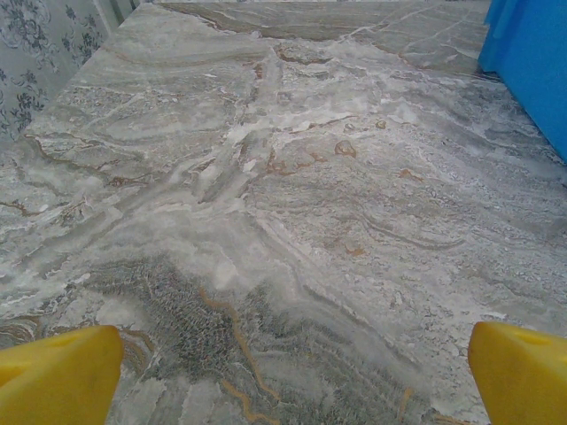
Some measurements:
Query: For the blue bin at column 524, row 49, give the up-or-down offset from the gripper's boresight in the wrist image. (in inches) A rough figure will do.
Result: 3in up
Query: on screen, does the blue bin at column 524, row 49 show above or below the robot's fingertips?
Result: above
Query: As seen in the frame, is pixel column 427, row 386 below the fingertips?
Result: yes
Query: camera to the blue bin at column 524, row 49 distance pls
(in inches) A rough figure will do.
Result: 9in
